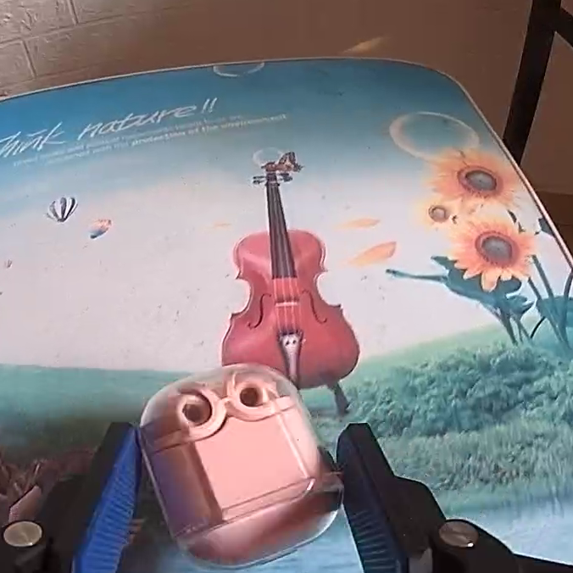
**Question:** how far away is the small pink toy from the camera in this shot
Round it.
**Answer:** 4 inches.

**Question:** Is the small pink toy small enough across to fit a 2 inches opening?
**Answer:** Yes.

